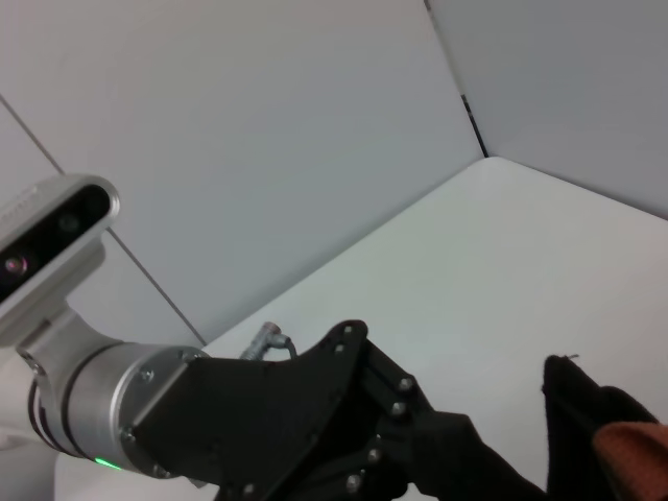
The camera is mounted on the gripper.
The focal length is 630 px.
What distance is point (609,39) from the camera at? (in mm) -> Its depth is about 490 mm.
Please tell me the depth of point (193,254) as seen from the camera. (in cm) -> That's 67.2 cm.
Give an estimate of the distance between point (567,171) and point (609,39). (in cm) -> Best guess: 18.0 cm.
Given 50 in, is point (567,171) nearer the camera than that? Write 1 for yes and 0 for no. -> 1
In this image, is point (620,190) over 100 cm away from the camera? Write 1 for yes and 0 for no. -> 0
